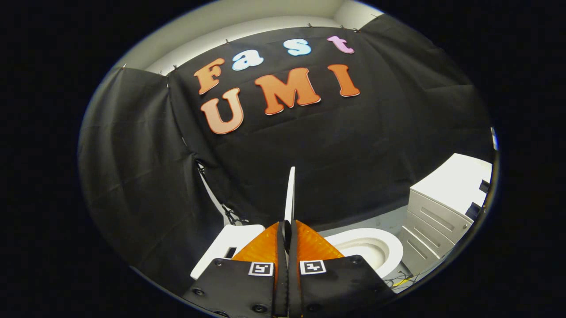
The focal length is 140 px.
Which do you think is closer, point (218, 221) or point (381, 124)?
point (381, 124)

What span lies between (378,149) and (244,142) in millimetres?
1037

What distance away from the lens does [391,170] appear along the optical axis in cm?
103.2

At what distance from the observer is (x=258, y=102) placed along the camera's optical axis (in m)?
0.904

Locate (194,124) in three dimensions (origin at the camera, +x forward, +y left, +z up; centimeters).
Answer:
(96.3, 76.2, 38.0)

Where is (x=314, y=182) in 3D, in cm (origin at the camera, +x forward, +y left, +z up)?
(109.8, -20.3, -15.8)

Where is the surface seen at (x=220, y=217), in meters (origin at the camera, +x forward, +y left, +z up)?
(1.108, 0.598, -0.541)

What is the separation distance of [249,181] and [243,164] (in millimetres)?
171

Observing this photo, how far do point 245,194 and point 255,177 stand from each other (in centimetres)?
23.1

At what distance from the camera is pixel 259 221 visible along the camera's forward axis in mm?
1327

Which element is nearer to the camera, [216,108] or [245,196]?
[216,108]

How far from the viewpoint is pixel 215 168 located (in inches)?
44.50

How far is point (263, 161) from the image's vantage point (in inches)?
41.83

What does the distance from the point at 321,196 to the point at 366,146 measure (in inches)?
23.04

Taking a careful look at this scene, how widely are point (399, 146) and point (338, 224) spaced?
39.45 inches

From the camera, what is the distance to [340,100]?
889 millimetres

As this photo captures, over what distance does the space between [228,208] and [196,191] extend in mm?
422

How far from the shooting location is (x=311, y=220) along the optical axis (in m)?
1.270

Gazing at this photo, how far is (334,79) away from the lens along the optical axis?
2.752ft

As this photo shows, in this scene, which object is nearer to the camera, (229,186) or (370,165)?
(370,165)

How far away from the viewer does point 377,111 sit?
35.21 inches
